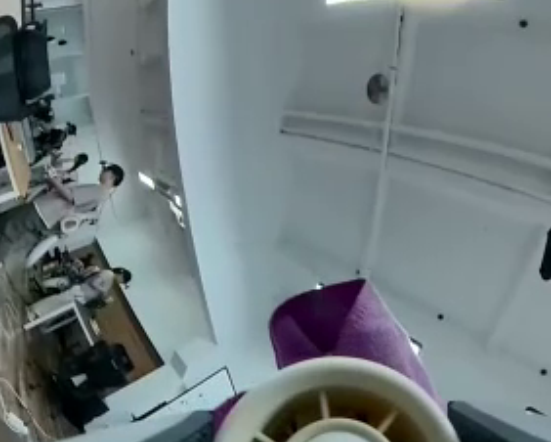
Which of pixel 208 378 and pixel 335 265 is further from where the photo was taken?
pixel 335 265

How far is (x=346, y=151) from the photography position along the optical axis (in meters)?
2.85

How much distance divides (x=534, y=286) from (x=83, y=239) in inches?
308.79

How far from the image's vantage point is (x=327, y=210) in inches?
132.79

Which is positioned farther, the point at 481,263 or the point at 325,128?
the point at 325,128

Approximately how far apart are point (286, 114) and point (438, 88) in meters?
1.72

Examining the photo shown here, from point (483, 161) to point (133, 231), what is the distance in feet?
22.75

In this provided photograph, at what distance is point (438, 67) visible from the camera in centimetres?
211.5

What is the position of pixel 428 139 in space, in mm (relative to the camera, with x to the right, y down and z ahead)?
(1248, -713, 2250)

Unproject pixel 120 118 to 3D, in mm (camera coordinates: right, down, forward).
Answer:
(-3500, -2345, 6420)

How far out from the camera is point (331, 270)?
3.47 m

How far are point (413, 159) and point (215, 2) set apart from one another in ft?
7.51

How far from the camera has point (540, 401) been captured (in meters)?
1.65

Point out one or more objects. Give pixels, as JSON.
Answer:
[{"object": "purple cloth", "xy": [348, 333]}]

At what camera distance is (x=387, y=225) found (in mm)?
2779

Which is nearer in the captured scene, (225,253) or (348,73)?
(348,73)

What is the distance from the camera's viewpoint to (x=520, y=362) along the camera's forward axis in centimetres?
183.6

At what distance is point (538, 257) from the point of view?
167.3 centimetres
